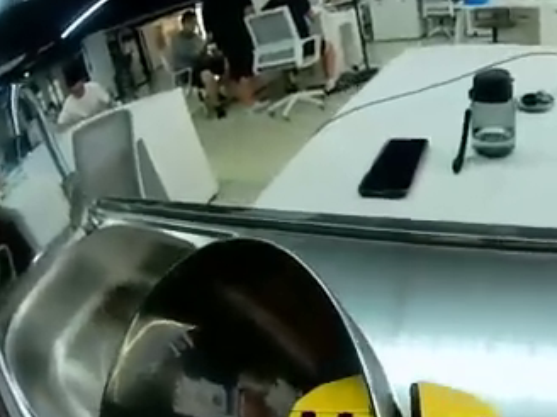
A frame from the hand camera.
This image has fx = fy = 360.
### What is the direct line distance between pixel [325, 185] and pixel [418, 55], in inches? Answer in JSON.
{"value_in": 32.2}

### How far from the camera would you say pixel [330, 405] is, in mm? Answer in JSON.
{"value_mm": 87}

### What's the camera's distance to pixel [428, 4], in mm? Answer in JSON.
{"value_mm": 3921}

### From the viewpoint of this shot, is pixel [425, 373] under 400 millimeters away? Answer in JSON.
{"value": true}

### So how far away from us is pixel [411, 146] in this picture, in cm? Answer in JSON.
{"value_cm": 55.9}

